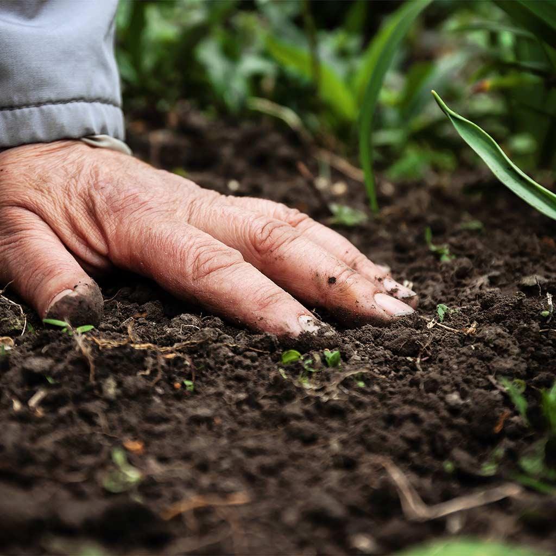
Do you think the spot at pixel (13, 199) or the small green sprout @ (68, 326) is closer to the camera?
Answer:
small green sprout @ (68, 326)
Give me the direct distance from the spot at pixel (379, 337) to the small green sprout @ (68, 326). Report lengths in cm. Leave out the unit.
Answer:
11.7
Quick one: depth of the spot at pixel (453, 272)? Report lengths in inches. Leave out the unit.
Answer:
16.0
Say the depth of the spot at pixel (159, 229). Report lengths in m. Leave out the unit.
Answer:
0.367
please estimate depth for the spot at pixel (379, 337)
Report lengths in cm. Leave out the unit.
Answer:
34.8
